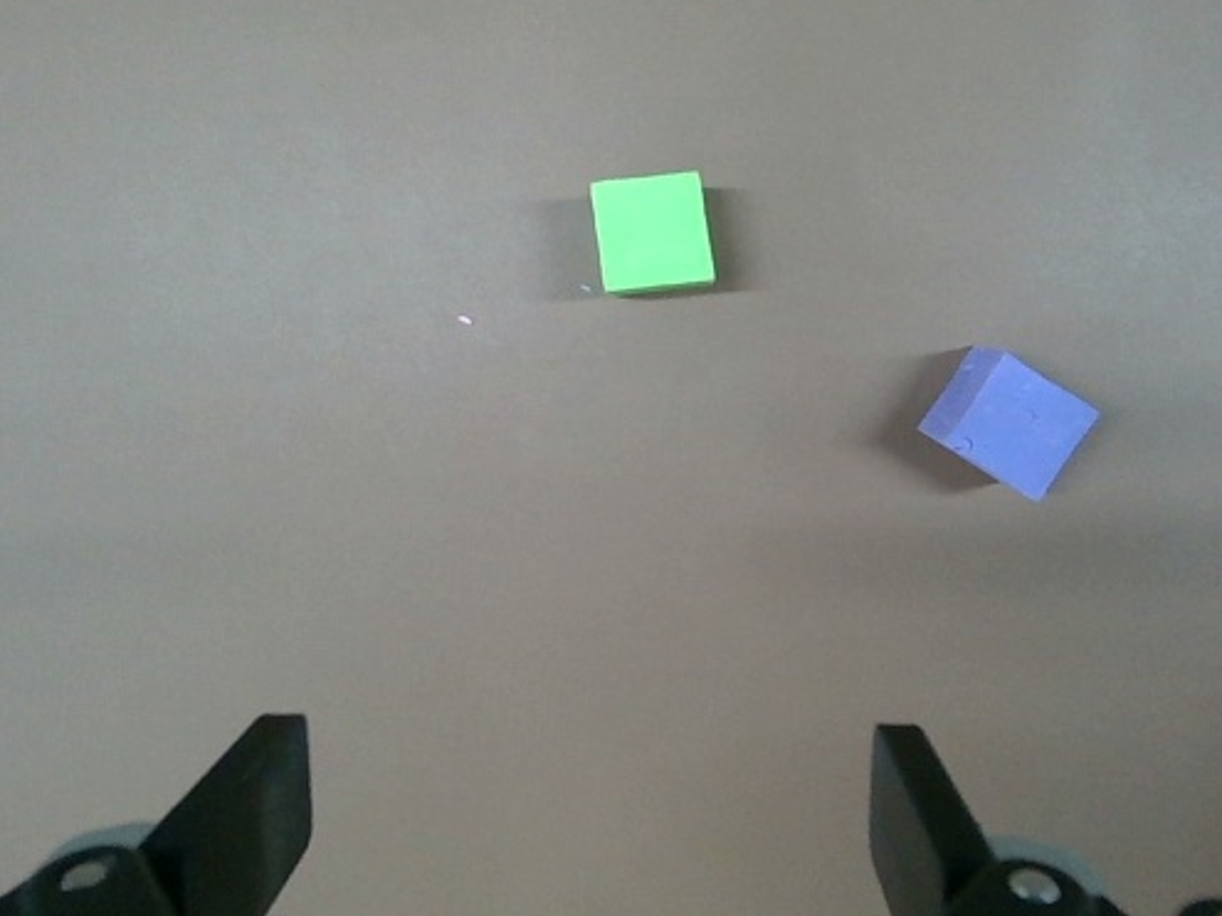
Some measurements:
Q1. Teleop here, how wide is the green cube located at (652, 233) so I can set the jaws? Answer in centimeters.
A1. Somewhere near 6.0 centimeters.

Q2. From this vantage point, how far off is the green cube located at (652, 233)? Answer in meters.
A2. I'd estimate 0.514 meters.

